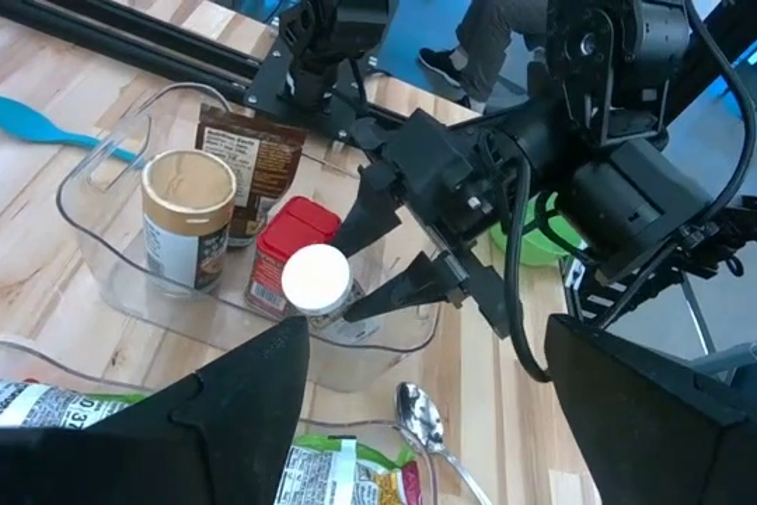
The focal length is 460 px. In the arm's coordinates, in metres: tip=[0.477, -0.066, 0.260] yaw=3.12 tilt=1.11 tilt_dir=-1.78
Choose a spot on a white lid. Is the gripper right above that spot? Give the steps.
White lid: pixel (317, 281)
Going straight down, the gripper lands at: (312, 485)
Gap right in the picture ≈ -0.010 m
Gap up in the picture ≈ 0.115 m
Picture right, in the arm's axes = (cos(yaw), sin(yaw)) = (cos(3.12), sin(3.12)) = (-1.000, 0.022)
Picture up, in the arm's axes = (-sin(yaw), cos(yaw)) = (-0.022, -1.000)
Move = gap right · picture right + gap up · picture up = -0.010 · (-1.000, 0.022) + 0.115 · (-0.022, -1.000) = (0.007, -0.115) m
Goal = tip + move = (0.477, -0.066) + (0.007, -0.115) = (0.484, -0.181) m
Length of the move = √(0.007² + (-0.115)²) = 0.115 m
Lined up (within 0.02 m)? 0.115 ≥ 0.02, so no
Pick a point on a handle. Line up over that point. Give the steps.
Handle: pixel (467, 477)
Going straight down, the gripper lands at: (312, 485)
Gap right in the picture ≈ 0.149 m
Gap up in the picture ≈ 0.050 m
Picture right, in the arm's axes = (cos(yaw), sin(yaw)) = (cos(3.12), sin(3.12)) = (-1.000, 0.022)
Picture up, in the arm's axes = (-sin(yaw), cos(yaw)) = (-0.022, -1.000)
Move = gap right · picture right + gap up · picture up = 0.149 · (-1.000, 0.022) + 0.050 · (-0.022, -1.000) = (-0.150, -0.047) m
Goal = tip + move = (0.477, -0.066) + (-0.150, -0.047) = (0.327, -0.113) m
Length of the move = √((-0.150)² + (-0.047)²) = 0.157 m
Lined up before moving (within 0.02 m)? 0.157 ≥ 0.02, so no
